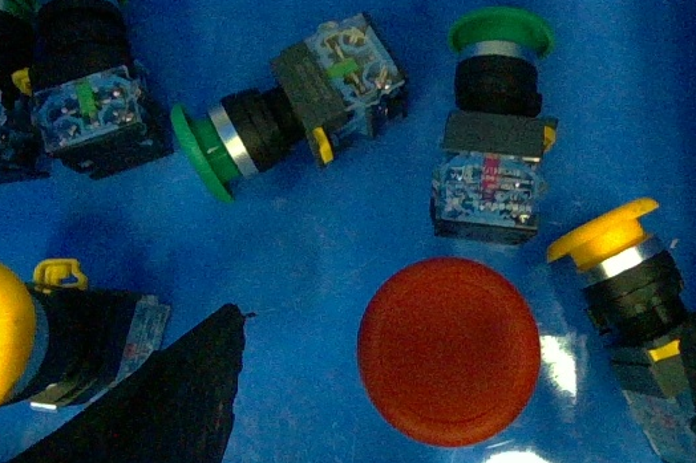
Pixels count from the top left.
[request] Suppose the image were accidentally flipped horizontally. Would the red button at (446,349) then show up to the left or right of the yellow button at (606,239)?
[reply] right
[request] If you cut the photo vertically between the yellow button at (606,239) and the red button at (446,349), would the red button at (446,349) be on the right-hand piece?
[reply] no
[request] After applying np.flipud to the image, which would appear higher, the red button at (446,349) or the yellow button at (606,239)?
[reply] the red button
